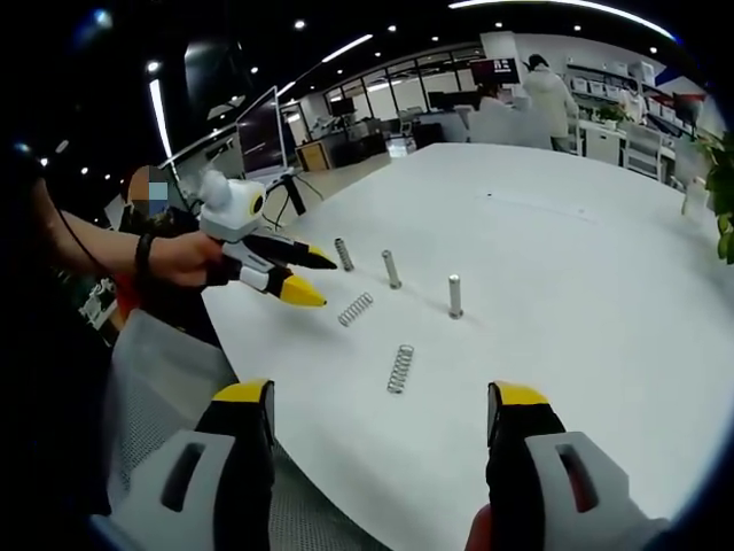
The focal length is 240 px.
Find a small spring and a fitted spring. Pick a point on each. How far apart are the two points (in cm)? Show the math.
Small spring: at (360, 304), depth ≈ 33.3 cm
Fitted spring: at (404, 358), depth ≈ 25.1 cm
Difference across the image ≈ 7.3 cm
Depth difference = 33.3 - 25.1 = 8.2 cm
Total distance = √(difference across the image² + depth difference²) = √(7.3² + 8.2²) = 11.0 cm
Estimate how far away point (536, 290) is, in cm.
26.4
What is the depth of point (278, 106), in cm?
45.9
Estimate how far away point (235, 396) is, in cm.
7.2
